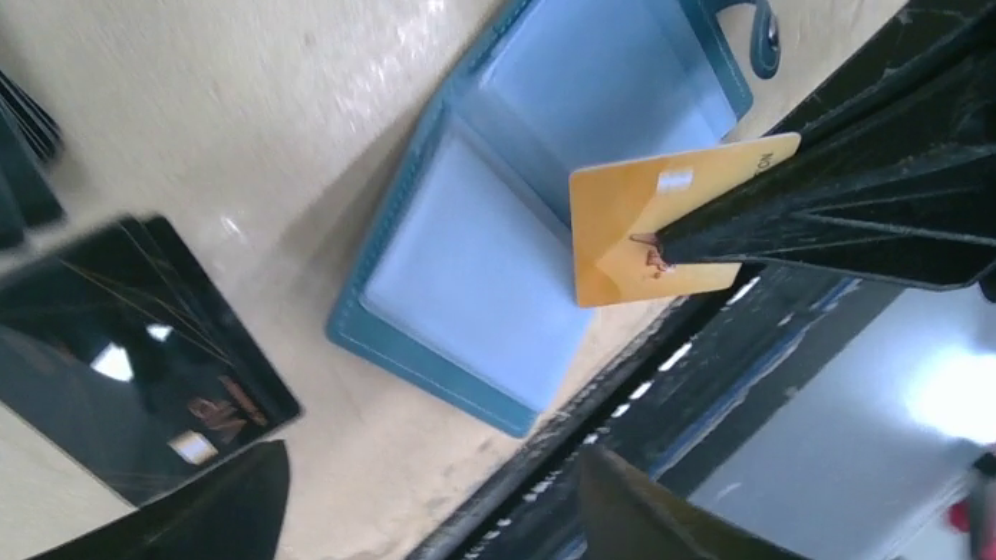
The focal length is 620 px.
Camera's view: is rightward or leftward the way to push the black card at (105, 341) so it ends up touching the orange-gold card at (633, 194)?
Rightward.
Taking x as the pixel column, increasing rightward, which object would argmax over x return: the orange-gold card at (633, 194) or the black card at (105, 341)?
The orange-gold card.
Zoomed in at the top of this image and scrolling down, which of the black card at (105, 341) or the orange-gold card at (633, 194) comes into view first?
The orange-gold card.
